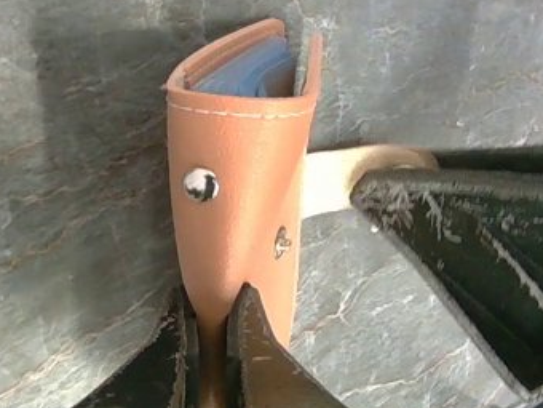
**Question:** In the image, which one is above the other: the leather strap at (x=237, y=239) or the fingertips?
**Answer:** The leather strap at (x=237, y=239).

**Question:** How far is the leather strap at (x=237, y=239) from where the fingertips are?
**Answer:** 3.7cm.

